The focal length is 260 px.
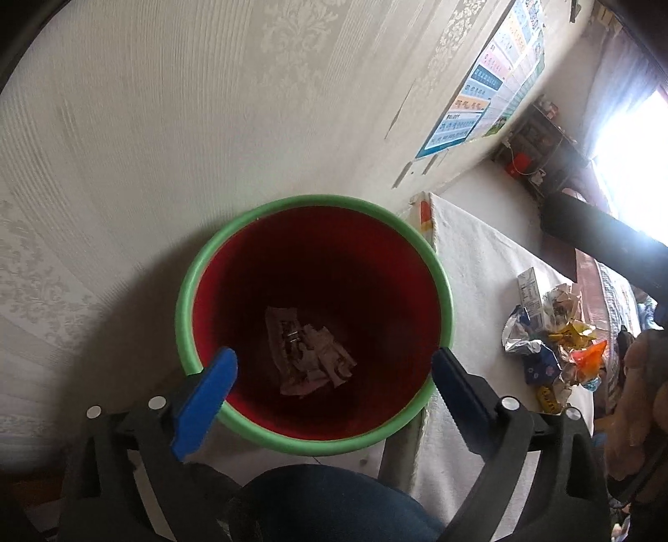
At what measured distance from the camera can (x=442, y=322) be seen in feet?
0.713

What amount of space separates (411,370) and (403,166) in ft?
1.507

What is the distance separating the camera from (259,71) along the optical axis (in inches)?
5.29

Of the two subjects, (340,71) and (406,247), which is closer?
(340,71)

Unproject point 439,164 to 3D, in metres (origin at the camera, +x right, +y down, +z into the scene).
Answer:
(0.339, -0.378, 0.720)

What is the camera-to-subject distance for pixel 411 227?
249 millimetres

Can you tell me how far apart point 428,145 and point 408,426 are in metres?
0.576

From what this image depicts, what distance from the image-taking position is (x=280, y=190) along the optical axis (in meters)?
0.286

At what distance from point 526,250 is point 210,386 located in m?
0.557

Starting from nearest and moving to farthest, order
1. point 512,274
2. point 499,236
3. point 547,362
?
point 547,362 → point 512,274 → point 499,236

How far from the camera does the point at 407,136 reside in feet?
1.334

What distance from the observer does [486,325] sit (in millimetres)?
290

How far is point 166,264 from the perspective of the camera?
0.740ft

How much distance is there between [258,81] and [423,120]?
1.206ft

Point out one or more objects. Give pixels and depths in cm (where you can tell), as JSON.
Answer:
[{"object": "dark-clad knee", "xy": [334, 505]}, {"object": "white cloth", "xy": [472, 267], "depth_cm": 32.9}]

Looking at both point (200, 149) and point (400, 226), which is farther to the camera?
point (400, 226)

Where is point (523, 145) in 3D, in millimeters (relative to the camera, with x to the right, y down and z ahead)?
(1725, -1235, 1616)

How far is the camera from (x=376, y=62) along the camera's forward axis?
19.4 centimetres
